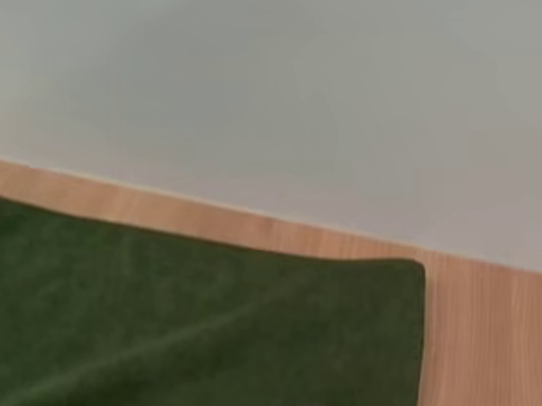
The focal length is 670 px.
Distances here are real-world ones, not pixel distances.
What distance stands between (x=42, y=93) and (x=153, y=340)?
23.2 centimetres

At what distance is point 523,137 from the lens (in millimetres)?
474

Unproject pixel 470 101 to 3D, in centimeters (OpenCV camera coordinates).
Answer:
(14.4, -7.3, 46.9)

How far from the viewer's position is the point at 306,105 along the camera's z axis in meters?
0.509

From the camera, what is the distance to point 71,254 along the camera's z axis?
0.533m

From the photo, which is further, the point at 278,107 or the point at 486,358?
the point at 278,107

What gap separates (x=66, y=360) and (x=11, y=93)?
0.242 m

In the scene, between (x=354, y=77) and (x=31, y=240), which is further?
(x=31, y=240)

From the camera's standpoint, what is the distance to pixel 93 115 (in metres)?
0.572

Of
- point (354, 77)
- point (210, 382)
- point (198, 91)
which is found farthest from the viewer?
point (198, 91)

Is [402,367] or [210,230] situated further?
[210,230]

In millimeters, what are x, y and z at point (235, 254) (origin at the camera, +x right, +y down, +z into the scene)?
(-27, 42, 543)

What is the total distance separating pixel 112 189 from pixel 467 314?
32.2 cm

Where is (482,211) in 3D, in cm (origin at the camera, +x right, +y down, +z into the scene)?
(17.2, 0.7, 52.2)

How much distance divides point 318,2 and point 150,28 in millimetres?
128

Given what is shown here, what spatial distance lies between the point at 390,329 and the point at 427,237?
10.7cm

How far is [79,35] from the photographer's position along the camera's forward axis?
52.7 cm

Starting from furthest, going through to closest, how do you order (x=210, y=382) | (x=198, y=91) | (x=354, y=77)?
(x=198, y=91) > (x=354, y=77) > (x=210, y=382)

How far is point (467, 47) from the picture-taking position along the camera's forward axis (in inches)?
17.51

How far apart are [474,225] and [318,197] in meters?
0.132

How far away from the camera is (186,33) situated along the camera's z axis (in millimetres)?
500

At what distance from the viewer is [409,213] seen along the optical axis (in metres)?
0.544

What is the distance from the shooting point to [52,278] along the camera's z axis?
513mm
